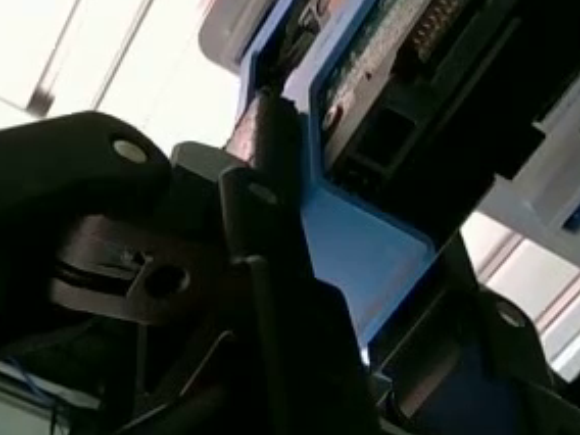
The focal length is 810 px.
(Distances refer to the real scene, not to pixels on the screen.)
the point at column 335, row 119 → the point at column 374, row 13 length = 2.3 cm
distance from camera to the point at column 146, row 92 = 31.9 cm
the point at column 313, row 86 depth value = 15.6 cm
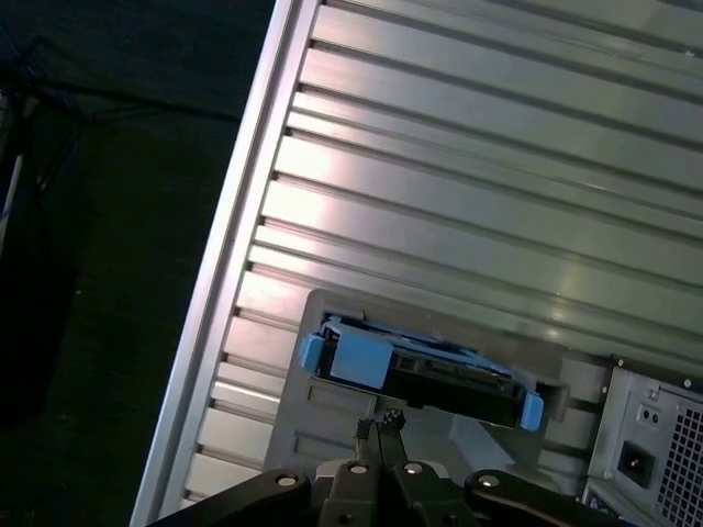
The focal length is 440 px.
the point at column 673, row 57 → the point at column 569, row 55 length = 8.8 cm
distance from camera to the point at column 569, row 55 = 36.7 cm
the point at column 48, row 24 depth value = 120.8 cm
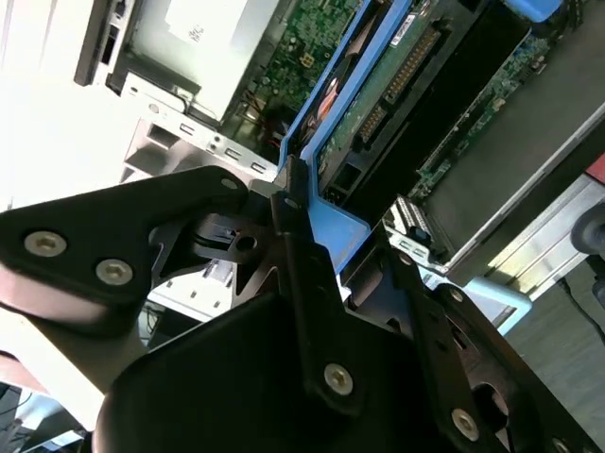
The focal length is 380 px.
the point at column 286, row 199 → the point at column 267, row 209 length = 0.7 cm
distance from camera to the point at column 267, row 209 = 11.5 cm
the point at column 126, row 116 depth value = 44.3 cm
